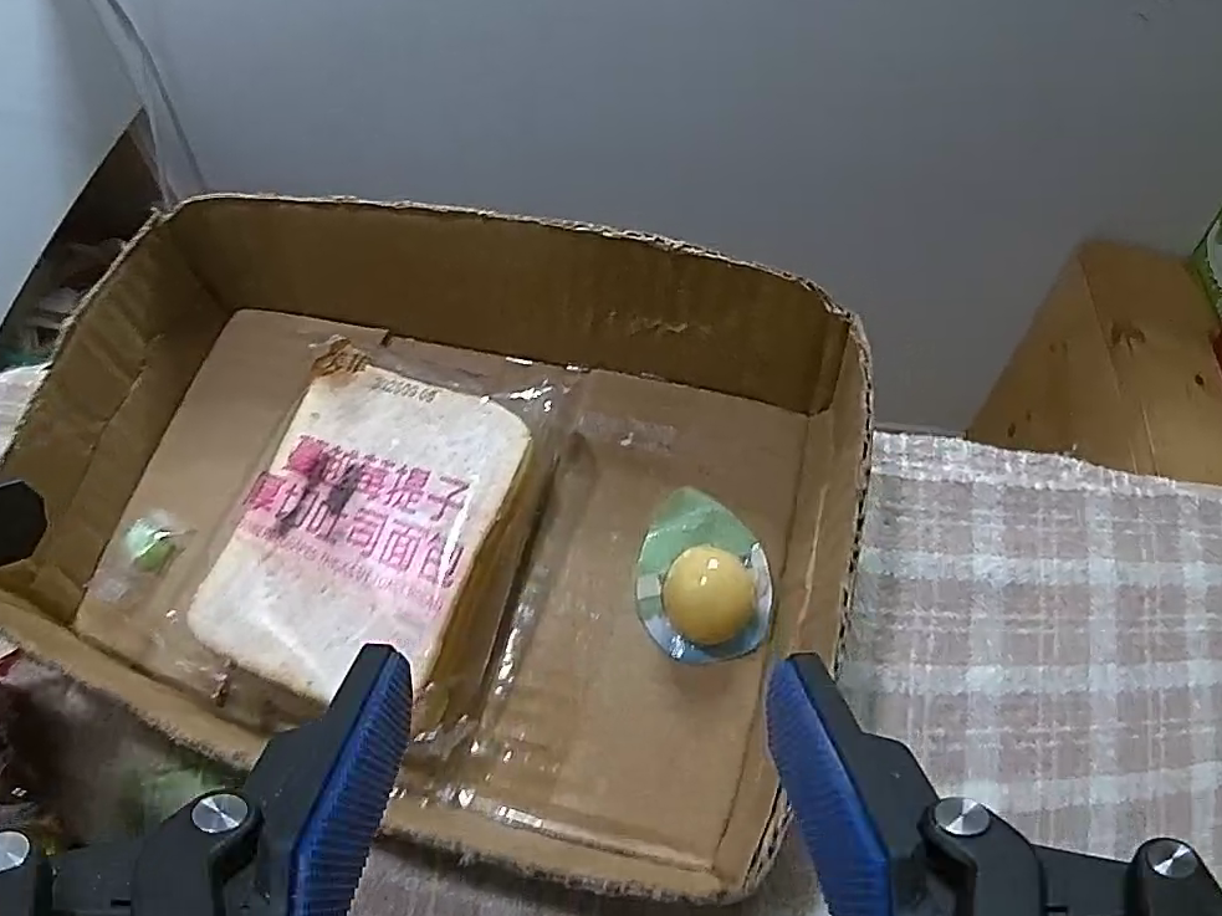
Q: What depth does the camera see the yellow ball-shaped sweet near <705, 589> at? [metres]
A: ~0.213 metres.
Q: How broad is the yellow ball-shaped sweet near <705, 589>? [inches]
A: ~1.1 inches.
